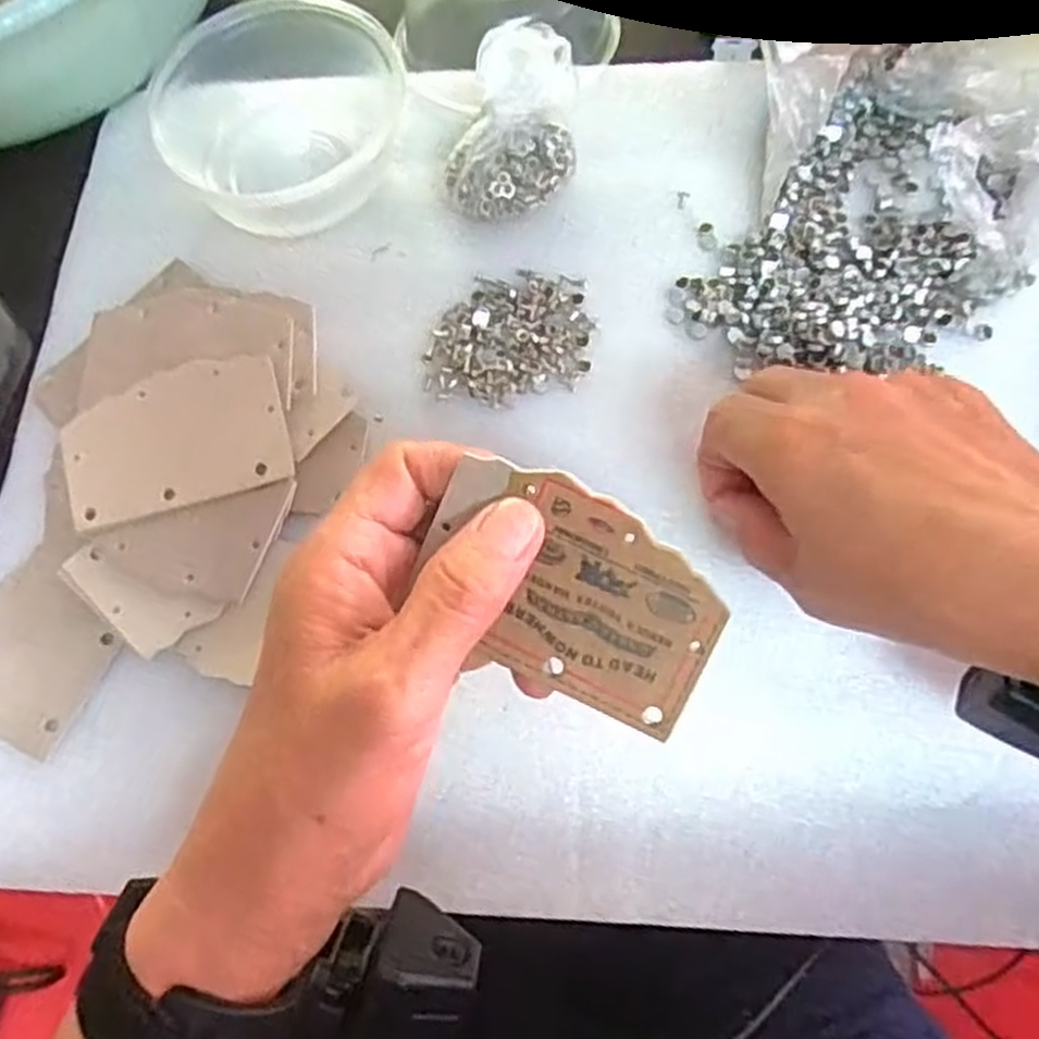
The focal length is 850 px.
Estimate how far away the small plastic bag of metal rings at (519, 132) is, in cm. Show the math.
Edge pixels: (550, 25), (493, 221)
Real span ≈ 8.9 cm
Span in the image = sqrt((550 - 493)^2 + (221 - 25)^2) = 204 px
Distance from the camera = focal length * real span / span in the image = 850 * 8.9 / 204 = 37.1 cm
